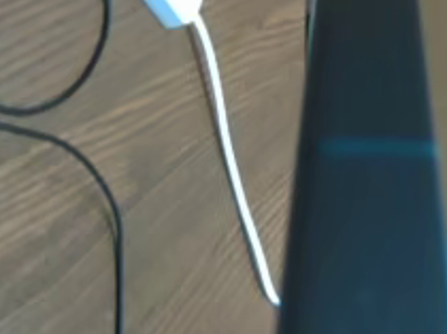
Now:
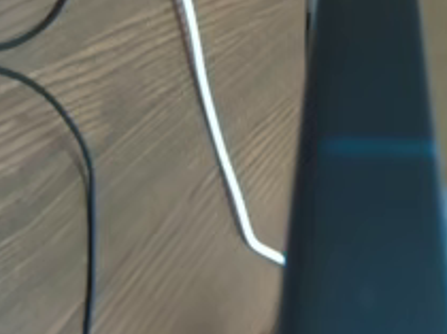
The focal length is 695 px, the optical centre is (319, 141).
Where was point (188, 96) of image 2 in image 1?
[211, 153]
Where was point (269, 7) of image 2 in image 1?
[290, 63]
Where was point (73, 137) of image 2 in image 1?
[103, 193]
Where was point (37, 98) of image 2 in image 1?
[68, 159]
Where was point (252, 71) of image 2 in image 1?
[273, 126]
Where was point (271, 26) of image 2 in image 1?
[292, 81]
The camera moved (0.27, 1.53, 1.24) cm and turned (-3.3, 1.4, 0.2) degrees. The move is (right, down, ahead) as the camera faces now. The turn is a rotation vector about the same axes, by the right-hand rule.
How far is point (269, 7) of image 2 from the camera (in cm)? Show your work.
In image 1: (290, 63)
Lens distortion: small
Without the rotation = (290, 63) rotated by (3.3, -1.4, -0.2) degrees = (272, 22)
Parallax in y = 22 - 7 = 15 px
Pixels from centre = 22 - 141 = -119 px
Depth = (focal length * move down - pixels from centre * move ahead) / parallax = (695 * 1.53 - (-119) * 1.24) / 15 = (1063.35 - (-147.56)) / 15 = 1210.91 / 15 = 80.7 cm
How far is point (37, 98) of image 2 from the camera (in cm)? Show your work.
In image 1: (68, 159)
Lens distortion: small
Without the rotation = (68, 159) rotated by (3.3, -1.4, -0.2) degrees = (49, 120)
Parallax in y = 120 - 98 = 22 px
Pixels from centre = 120 - 141 = -21 px
Depth = (focal length * move down - pixels from centre * move ahead) / parallax = (695 * 1.53 - (-21) * 1.24) / 22 = (1063.35 - (-26.04)) / 22 = 1089.39 / 22 = 49.5 cm
